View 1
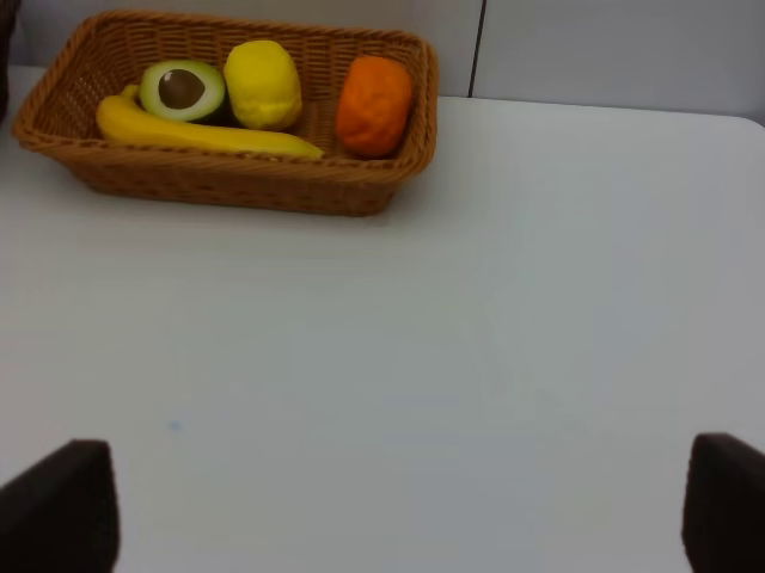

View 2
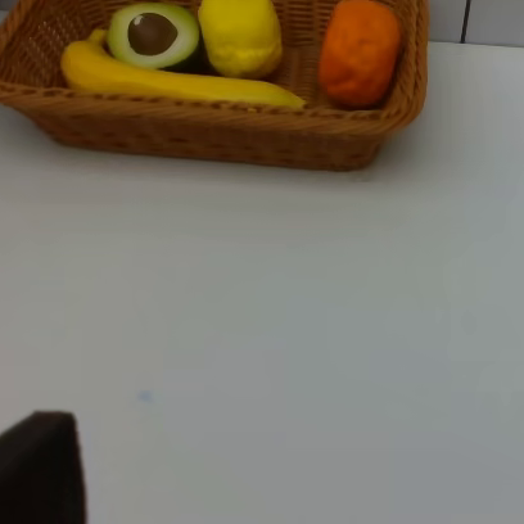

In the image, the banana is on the left.
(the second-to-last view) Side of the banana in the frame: left.
